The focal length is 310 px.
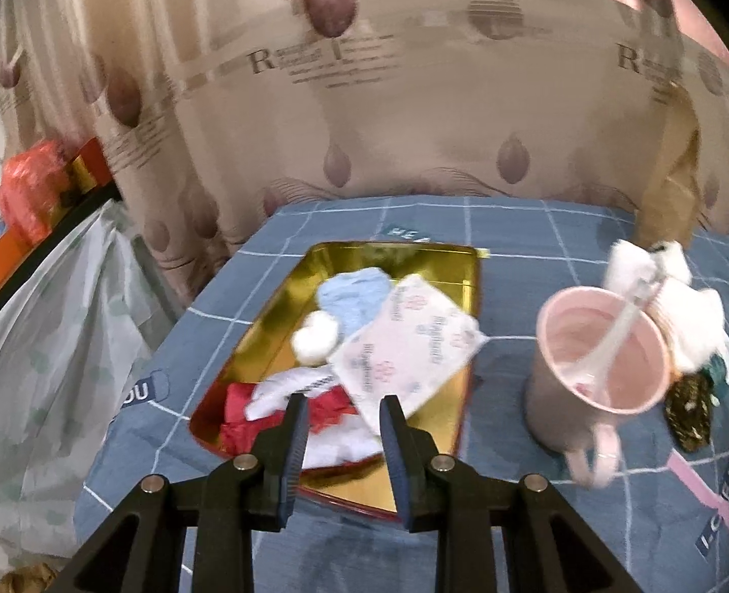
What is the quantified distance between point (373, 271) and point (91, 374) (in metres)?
0.667

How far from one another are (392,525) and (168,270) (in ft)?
2.071

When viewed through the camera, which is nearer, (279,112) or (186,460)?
(186,460)

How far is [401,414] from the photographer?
0.102 m

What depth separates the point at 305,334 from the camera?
0.252m

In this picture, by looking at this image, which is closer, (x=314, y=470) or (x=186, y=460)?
(x=314, y=470)

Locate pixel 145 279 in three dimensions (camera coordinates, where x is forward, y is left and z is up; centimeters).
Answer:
(59.7, 50.7, 4.8)

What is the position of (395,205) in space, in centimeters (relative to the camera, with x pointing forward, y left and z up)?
(46.8, -4.9, 14.0)

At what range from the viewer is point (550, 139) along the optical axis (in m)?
0.366

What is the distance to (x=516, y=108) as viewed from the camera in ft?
1.157

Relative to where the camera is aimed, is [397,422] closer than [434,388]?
Yes

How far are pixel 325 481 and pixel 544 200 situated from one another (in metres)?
0.495

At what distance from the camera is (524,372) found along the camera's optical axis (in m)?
0.223

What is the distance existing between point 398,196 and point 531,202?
21.7 cm

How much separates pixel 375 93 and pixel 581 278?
0.365 meters

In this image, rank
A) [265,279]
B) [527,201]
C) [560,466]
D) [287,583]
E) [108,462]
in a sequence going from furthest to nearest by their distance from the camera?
[527,201] > [265,279] > [108,462] > [560,466] > [287,583]

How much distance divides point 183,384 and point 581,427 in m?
0.339

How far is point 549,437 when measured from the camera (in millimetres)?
163

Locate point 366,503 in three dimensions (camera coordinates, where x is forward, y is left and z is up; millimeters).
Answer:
(169, -3, -132)

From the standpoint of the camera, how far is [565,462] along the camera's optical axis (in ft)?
0.522

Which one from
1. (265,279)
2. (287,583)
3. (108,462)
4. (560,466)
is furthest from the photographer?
(265,279)

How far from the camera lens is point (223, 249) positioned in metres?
0.688

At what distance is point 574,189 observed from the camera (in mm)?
403
